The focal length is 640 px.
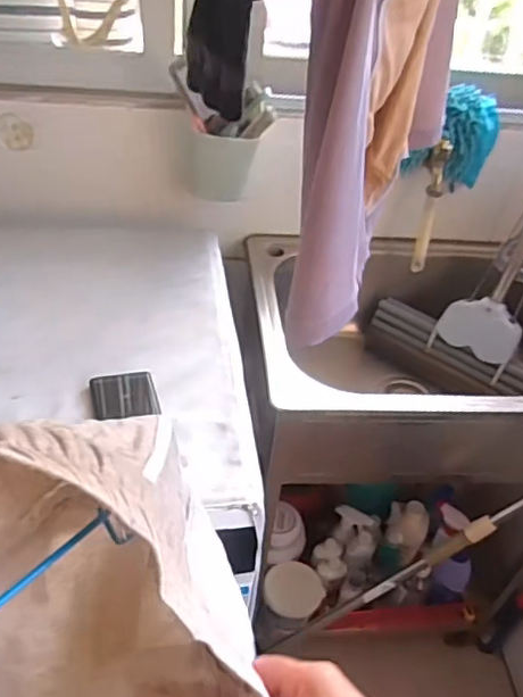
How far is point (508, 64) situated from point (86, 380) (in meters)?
1.381

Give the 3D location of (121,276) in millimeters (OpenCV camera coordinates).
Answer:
(-202, -92, 945)

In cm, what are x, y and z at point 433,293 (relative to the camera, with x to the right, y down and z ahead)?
(29.8, -8.2, 116.1)

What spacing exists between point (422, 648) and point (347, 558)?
342mm

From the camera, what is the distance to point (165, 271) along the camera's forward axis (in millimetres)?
977

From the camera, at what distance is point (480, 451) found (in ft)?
3.411

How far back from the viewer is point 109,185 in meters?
1.074

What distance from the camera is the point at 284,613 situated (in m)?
1.248

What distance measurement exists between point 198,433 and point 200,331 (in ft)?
0.612

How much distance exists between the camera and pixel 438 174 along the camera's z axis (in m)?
1.091

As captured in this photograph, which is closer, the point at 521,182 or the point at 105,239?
the point at 105,239

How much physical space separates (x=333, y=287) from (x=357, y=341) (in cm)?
92.9

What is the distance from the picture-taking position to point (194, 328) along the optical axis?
875mm

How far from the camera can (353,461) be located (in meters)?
1.120

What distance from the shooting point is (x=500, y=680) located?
1336 millimetres

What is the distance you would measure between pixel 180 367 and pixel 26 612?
1.591 ft

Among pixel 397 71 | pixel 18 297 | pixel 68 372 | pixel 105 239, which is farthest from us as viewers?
pixel 105 239

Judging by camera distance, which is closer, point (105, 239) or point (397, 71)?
point (397, 71)

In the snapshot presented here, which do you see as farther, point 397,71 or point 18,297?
point 18,297

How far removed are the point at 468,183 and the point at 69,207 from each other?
663 mm

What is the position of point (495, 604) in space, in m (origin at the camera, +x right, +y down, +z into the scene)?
(0.506, 0.557, 1.310)

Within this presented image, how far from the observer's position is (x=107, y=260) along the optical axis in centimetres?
97.4

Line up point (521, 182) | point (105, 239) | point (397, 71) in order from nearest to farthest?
1. point (397, 71)
2. point (105, 239)
3. point (521, 182)
